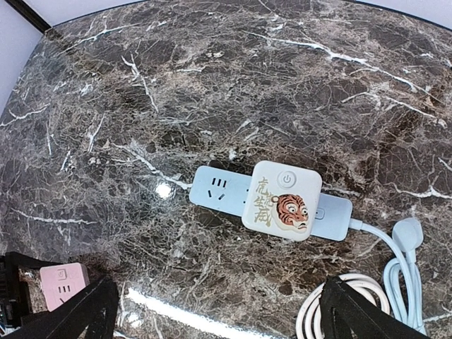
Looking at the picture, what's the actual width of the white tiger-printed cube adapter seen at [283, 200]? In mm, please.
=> 54 millimeters
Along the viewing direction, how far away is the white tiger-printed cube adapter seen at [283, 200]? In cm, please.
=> 18.1 centimeters
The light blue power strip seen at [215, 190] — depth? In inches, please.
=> 10.2 inches
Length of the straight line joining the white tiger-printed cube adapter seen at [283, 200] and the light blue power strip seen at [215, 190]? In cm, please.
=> 9.5 centimeters
